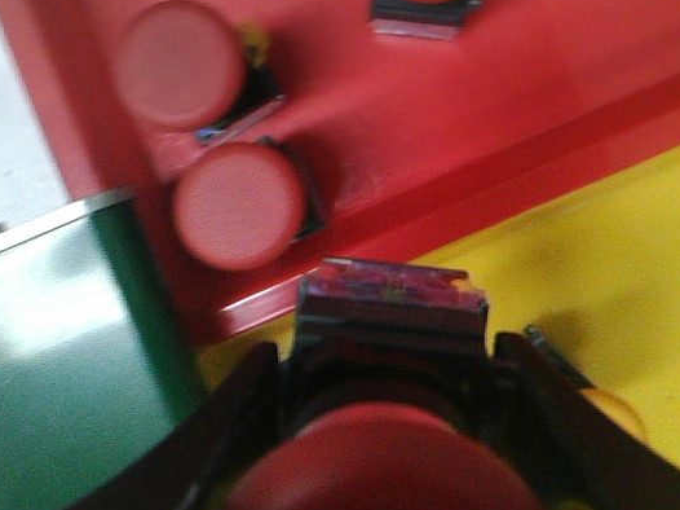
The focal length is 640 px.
**Not the length, the width: how wide is the red-capped push button at pixel (241, 199)? Report lengths in metres. Number only.**
0.041

**I'd like the distance from the camera to the red tray. Report lengths in metres. Number only.**
0.264

**Estimate the distance between the camera and the red-capped push button at pixel (241, 199). Report lengths in metres. Number only.**
0.190

